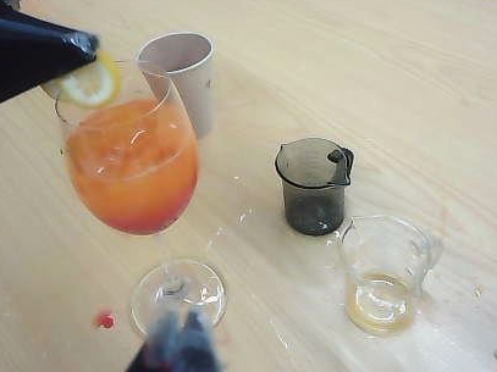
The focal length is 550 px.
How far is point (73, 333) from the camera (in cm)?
41.5
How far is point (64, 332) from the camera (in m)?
0.417
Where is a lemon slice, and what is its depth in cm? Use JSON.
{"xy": [89, 87], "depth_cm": 32.0}
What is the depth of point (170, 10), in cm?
81.6
